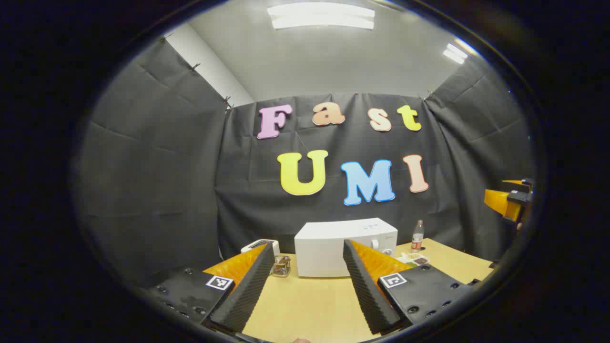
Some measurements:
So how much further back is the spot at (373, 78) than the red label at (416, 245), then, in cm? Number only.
128.1
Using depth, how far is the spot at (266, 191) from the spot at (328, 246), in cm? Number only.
61.1
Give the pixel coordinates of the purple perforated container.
can't see any purple perforated container
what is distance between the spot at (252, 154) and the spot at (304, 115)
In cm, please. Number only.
55.9
